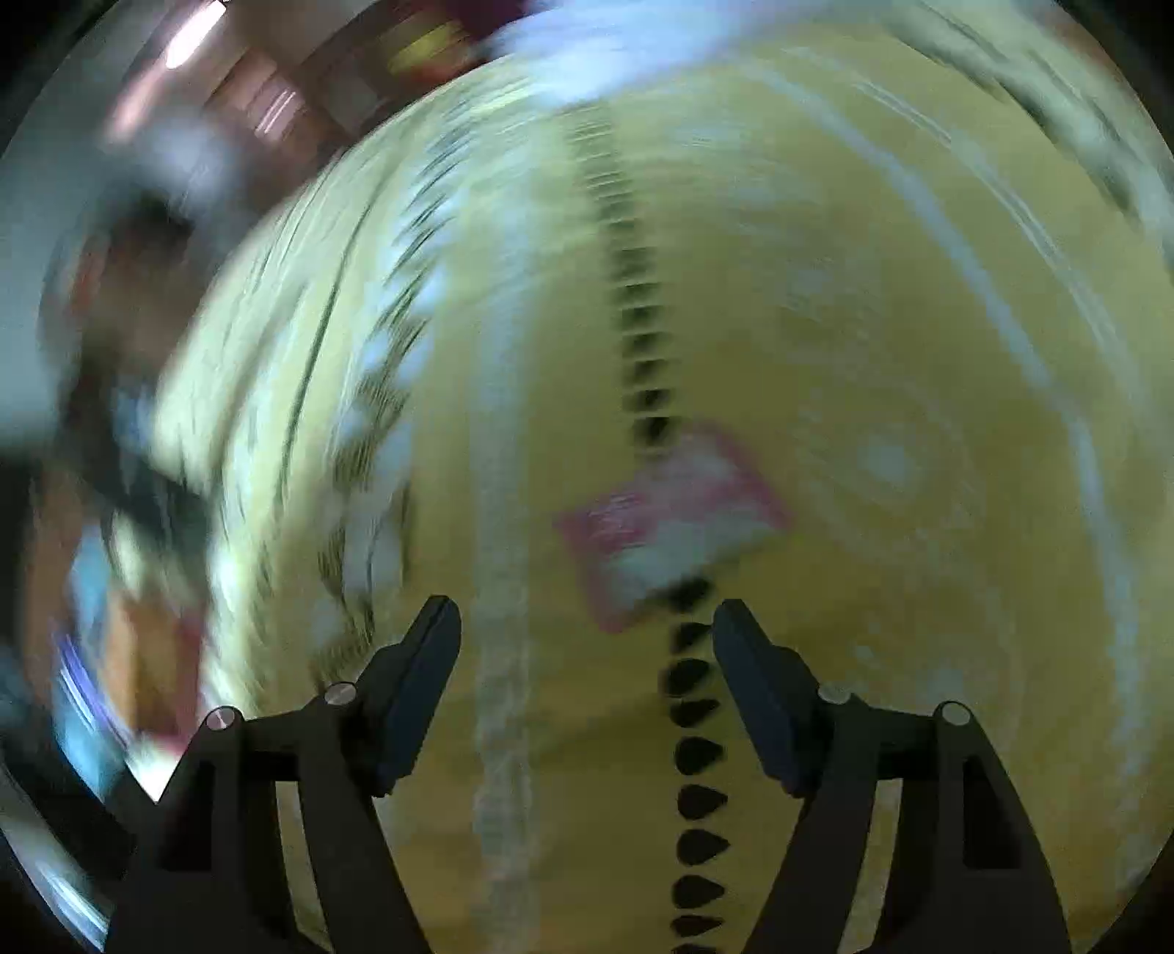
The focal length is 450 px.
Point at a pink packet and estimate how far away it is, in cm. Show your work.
Location: (698, 505)
Endpoints: (581, 574), (753, 468)
Span in pixels = sqrt((753 - 581)^2 + (574 - 468)^2) = 202 px
Real span ≈ 8.6 cm
Distance = focal length * real span / span in pixels = 450 * 8.6 / 202 = 19.2 cm
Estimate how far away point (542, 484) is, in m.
0.222
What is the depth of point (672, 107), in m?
0.302
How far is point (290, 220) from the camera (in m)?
0.746
